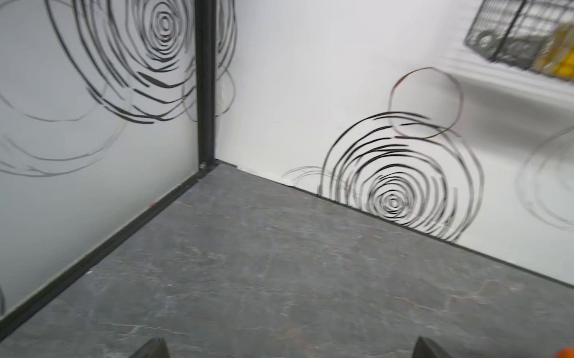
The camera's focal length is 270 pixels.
Tell me how far into the scene the surface at column 35, row 62 sits, measured from the camera. 30 cm
Depth order question: does the surface at column 248, row 0 come after the surface at column 348, row 289 going away from the camera? yep
Which is the more faraway one, the surface at column 209, row 161 or the surface at column 261, row 45? the surface at column 209, row 161
Can you tell me which is farther away, the surface at column 301, row 222 or the surface at column 133, row 344? the surface at column 301, row 222
Can you measure the surface at column 35, row 62 to the surface at column 348, row 289? 45 cm
What's the distance between the surface at column 133, row 344 and the surface at column 248, row 0? 54 cm
